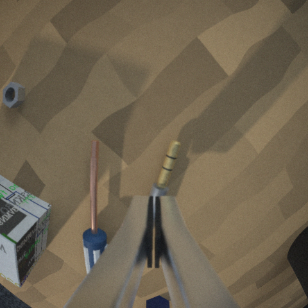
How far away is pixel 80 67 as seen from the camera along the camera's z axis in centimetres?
10.0

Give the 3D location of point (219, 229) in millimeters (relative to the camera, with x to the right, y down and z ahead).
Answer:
(51, 60, 129)

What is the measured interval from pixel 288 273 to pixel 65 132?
285 millimetres

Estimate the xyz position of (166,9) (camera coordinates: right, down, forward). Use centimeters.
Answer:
(0.8, -9.3, 9.2)

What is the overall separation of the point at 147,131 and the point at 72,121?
0.162 ft

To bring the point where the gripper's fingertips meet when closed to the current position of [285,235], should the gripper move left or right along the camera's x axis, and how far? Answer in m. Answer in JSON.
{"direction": "right", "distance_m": 0.129}

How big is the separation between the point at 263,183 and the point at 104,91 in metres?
0.130

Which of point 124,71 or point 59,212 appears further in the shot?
point 59,212

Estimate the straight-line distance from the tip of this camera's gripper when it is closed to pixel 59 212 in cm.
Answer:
7.9

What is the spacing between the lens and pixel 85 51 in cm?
9.8

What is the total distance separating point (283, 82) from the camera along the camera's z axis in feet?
0.338

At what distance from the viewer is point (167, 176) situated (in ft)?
0.357

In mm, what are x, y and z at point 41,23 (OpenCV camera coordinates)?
(-81, -94, 91)

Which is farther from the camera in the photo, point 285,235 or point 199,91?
point 285,235

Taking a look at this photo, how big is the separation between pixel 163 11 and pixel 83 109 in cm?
8.3

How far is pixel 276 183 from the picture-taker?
0.121 m

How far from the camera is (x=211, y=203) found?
0.404 feet

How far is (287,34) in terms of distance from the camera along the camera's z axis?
0.094 m

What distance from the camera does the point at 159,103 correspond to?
0.107 m

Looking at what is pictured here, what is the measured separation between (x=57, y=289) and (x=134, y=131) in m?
0.202

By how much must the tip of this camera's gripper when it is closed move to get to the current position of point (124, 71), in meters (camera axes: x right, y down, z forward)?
(-0.018, -0.081, 0.004)

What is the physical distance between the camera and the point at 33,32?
0.092m

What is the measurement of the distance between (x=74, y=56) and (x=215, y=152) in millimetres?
111
